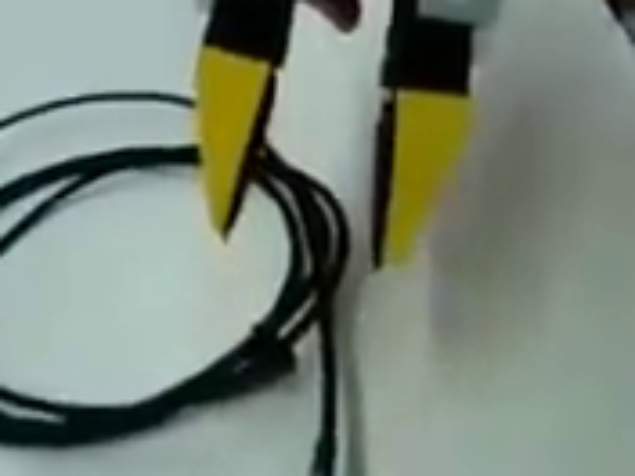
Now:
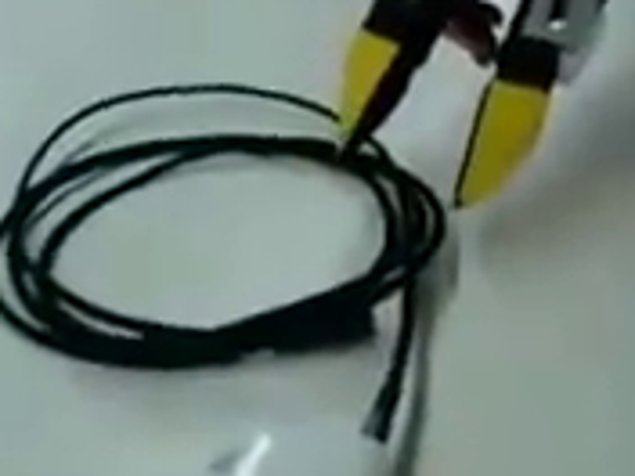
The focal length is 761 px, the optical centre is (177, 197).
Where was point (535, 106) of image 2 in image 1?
moved
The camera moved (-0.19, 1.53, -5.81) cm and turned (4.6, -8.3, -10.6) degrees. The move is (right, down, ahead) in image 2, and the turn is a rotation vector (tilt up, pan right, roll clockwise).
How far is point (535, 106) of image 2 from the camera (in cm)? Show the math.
Match in image 1: it moved, so can't triangulate
Depth ≈ 27.0 cm
